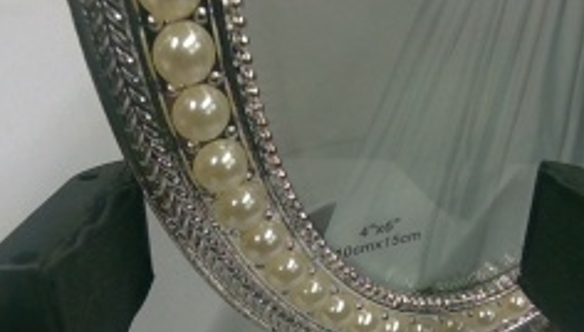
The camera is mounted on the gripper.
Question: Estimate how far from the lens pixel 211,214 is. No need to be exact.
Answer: ~0.08m

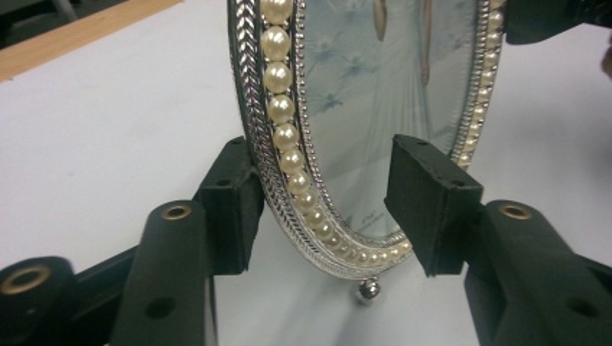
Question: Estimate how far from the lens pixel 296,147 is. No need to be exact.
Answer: ~0.08m

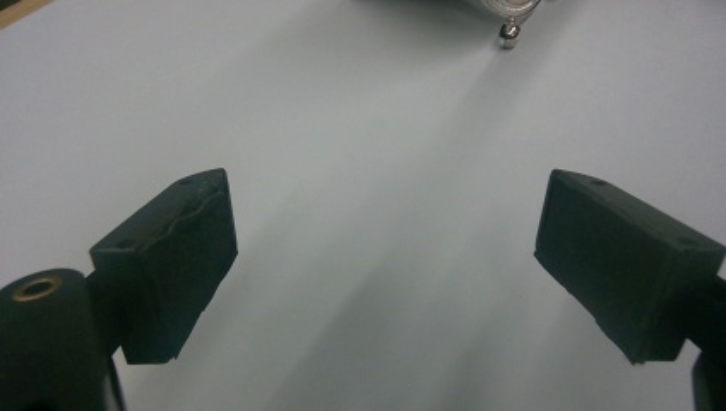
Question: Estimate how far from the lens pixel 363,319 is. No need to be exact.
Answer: ~0.13m

